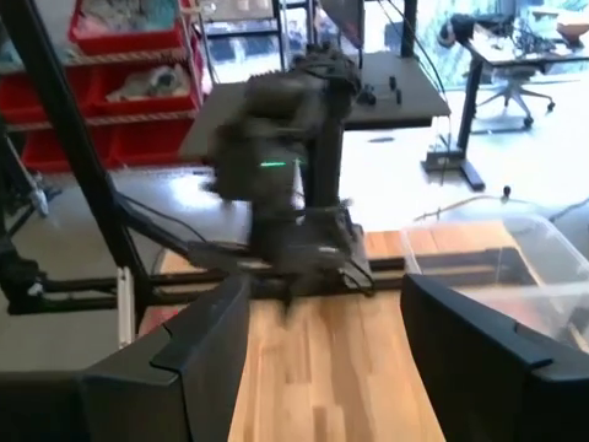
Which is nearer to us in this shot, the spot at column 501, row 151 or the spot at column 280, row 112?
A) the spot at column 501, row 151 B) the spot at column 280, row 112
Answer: B
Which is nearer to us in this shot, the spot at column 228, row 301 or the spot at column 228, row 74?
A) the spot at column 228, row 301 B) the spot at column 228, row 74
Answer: A
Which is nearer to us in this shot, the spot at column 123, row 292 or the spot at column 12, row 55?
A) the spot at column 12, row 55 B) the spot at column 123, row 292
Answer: B
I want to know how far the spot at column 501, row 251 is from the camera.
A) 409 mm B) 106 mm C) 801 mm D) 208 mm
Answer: C
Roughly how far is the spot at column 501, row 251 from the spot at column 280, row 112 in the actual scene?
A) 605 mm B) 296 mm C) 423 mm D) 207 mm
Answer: A
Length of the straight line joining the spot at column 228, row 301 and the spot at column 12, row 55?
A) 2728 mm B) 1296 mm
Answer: A
